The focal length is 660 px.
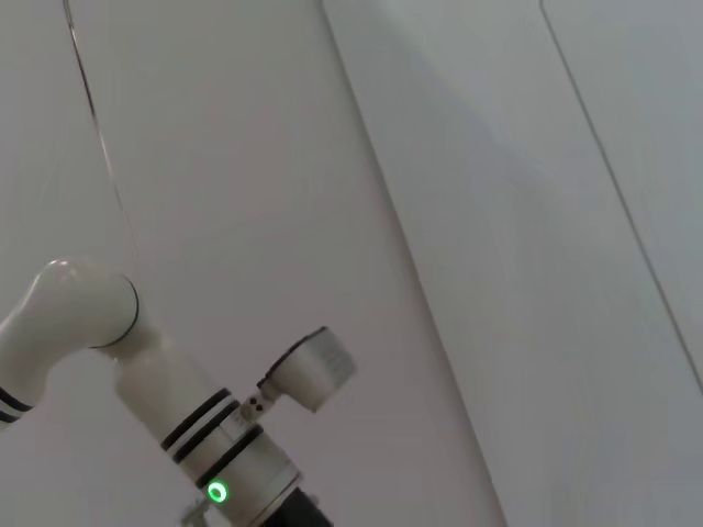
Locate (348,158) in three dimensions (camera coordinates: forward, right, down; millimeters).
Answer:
(841, -13, -135)

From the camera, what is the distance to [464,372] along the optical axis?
2.438 feet

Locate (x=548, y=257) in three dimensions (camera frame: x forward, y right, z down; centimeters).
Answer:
(61.9, 17.6, -0.7)

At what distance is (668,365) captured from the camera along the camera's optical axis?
1.761ft

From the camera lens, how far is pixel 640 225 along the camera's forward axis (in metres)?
0.536

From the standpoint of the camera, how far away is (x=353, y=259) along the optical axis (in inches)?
32.32

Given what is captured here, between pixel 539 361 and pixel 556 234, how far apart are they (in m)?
0.129

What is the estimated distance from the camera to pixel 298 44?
2.803ft

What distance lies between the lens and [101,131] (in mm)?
799

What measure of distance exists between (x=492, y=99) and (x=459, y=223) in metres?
0.135

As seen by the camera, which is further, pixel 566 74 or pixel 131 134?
pixel 131 134

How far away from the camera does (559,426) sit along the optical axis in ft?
2.102

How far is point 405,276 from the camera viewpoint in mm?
819

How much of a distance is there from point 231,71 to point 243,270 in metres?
0.251

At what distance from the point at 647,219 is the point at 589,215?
5.4 cm

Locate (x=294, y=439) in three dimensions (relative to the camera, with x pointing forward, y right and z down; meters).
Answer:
(0.773, -0.074, 0.203)

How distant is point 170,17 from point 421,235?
416 mm

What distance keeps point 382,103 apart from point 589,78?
291 millimetres

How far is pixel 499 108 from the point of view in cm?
64.0

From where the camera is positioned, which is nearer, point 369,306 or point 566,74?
point 566,74
